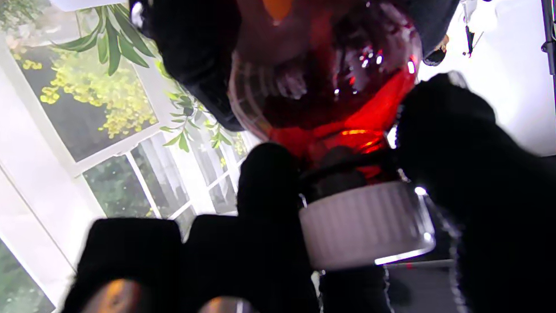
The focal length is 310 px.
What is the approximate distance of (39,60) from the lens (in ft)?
1.434

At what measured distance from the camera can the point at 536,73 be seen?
272.5cm

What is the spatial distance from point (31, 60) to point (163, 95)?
25.1cm

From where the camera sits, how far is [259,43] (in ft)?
0.317

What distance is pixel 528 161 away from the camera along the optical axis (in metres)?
0.063

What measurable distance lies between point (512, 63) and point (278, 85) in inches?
132.86

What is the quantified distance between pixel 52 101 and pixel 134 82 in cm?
16.5

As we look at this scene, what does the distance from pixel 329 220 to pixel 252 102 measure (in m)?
0.045

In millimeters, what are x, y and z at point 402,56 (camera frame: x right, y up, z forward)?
(35, 28, 91)

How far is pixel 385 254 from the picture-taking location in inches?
3.22

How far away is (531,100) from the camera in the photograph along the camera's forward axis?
9.327ft

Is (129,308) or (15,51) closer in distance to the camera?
(129,308)

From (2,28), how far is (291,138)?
50.7cm

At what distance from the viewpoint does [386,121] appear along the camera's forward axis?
3.72 inches

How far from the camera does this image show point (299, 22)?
92 mm

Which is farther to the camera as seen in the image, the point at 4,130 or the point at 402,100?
the point at 4,130

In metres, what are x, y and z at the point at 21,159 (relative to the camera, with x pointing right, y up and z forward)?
(-0.349, -0.004, 0.402)

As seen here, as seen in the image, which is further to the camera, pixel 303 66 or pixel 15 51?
pixel 15 51

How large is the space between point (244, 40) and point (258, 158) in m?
0.037

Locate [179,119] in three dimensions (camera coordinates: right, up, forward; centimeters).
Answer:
(-22.1, 8.2, 69.1)

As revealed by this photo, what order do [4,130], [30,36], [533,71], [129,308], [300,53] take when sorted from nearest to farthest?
[129,308] < [300,53] < [4,130] < [30,36] < [533,71]

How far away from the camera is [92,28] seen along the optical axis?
51.6cm

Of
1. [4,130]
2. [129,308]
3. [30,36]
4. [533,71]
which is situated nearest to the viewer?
[129,308]
